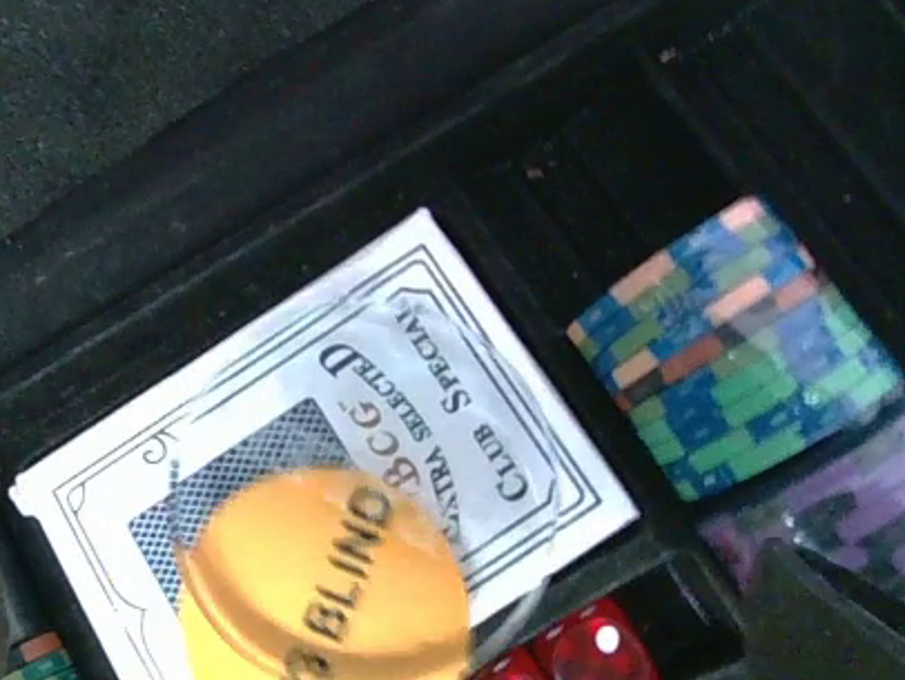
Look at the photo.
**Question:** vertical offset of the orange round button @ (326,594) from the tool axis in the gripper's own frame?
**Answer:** Down: 3.3 cm.

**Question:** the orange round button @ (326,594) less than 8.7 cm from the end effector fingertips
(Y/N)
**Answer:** Y.

